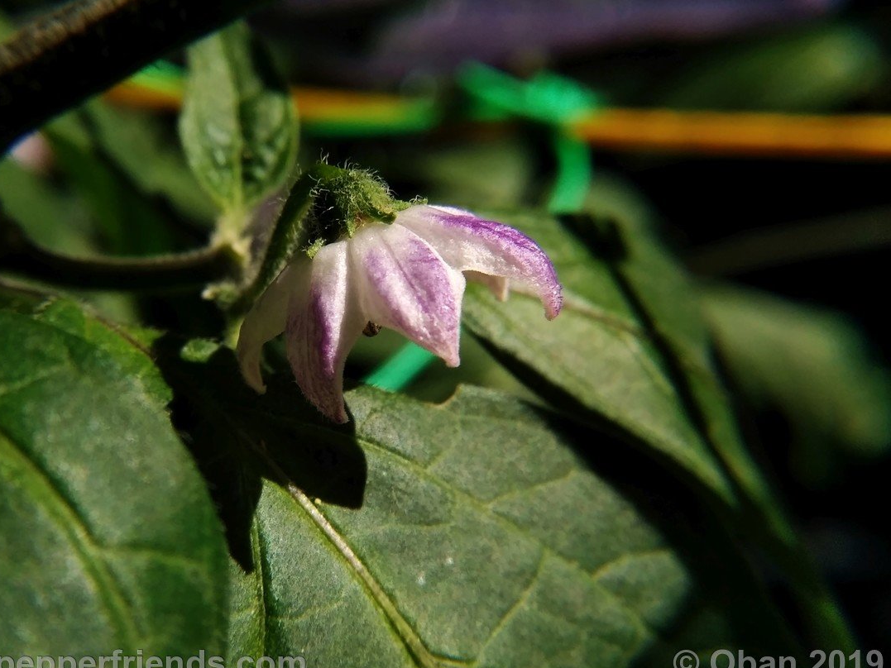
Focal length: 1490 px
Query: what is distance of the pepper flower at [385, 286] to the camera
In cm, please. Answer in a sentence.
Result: From the lens, the pepper flower at [385, 286] is about 8.9 centimeters away.
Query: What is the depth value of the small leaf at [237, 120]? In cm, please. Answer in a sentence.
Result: The distance from the camera to the small leaf at [237, 120] is 11.6 centimeters.
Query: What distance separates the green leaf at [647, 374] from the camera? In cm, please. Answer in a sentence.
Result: From where the picture was taken, the green leaf at [647, 374] is about 11.5 centimeters away.
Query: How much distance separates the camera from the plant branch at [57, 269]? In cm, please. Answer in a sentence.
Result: In camera coordinates, the plant branch at [57, 269] has a depth of 10.9 centimeters.
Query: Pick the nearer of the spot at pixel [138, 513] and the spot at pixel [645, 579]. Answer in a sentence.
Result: Of the spot at pixel [138, 513] and the spot at pixel [645, 579], the shallower in depth is the spot at pixel [138, 513].
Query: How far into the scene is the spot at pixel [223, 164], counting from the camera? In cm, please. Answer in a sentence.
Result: The distance between the lens and the spot at pixel [223, 164] is 11.4 centimeters.
